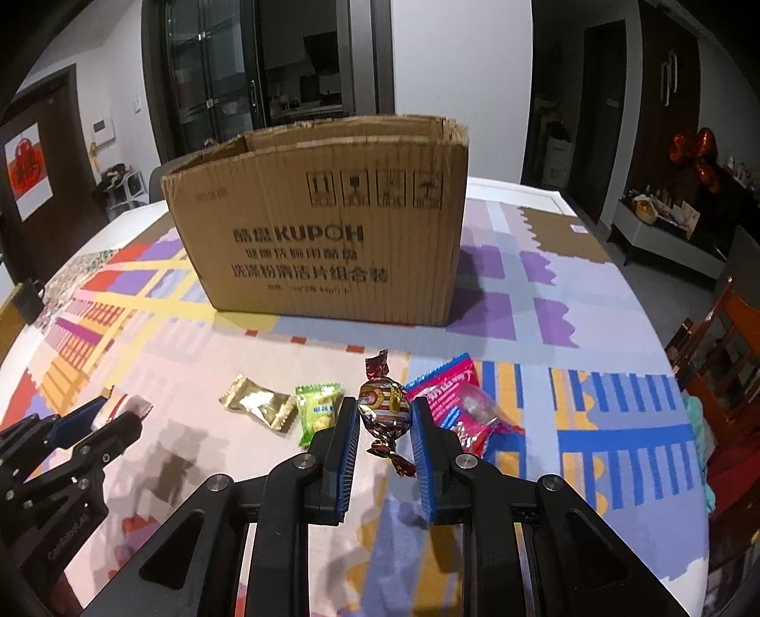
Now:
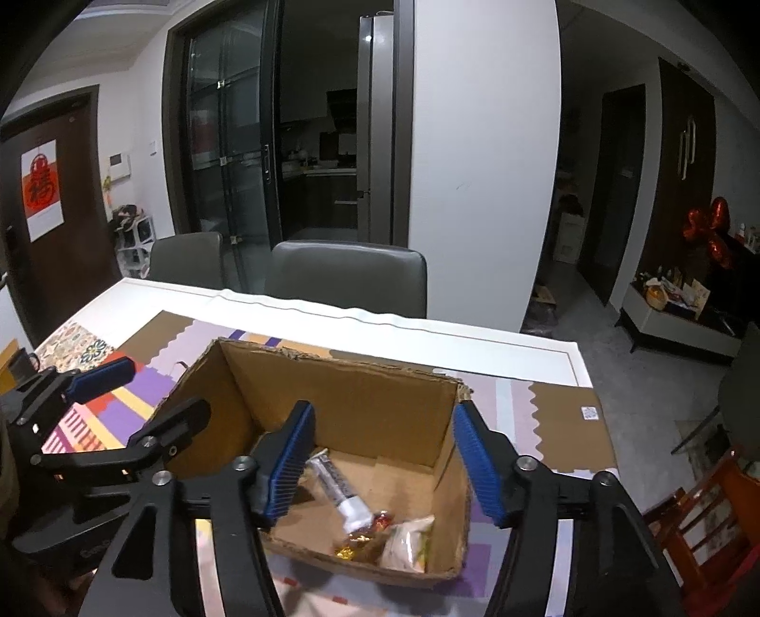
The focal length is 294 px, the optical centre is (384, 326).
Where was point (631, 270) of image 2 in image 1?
[619, 188]
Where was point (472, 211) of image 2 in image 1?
[455, 119]
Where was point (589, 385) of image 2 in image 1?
[575, 216]
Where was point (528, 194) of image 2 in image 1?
[507, 102]
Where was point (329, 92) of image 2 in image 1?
[306, 38]
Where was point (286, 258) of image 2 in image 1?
hidden
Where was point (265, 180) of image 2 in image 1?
[253, 114]
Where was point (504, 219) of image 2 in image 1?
[486, 124]
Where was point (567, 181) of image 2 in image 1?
[552, 109]
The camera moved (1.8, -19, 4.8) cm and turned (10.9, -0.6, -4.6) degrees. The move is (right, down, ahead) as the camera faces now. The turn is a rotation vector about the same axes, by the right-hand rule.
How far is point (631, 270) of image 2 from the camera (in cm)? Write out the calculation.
Same point in image 1: (619, 188)
Lens distortion: too large to triangulate
Depth ≈ 167.4 cm
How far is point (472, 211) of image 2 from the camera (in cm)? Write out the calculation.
Same point in image 1: (455, 119)
Lens distortion: too large to triangulate
Depth ≈ 110.6 cm
